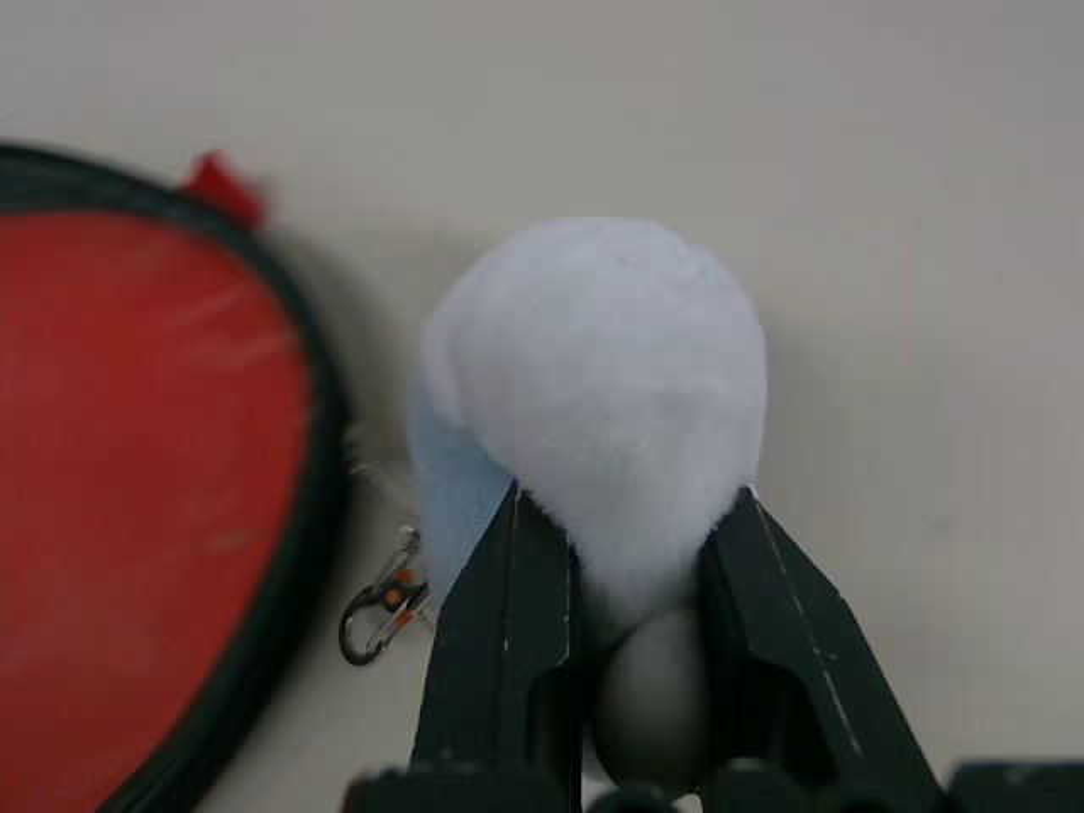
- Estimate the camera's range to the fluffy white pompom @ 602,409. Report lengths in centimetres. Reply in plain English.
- The depth of the fluffy white pompom @ 602,409 is 6.8 cm.
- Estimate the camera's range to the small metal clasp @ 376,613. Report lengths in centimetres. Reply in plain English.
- The depth of the small metal clasp @ 376,613 is 15.8 cm.
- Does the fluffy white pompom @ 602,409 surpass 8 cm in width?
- No
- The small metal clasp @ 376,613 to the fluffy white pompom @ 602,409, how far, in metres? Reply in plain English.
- In the real scene, the small metal clasp @ 376,613 and the fluffy white pompom @ 602,409 are separated by 0.112 m, point to point.
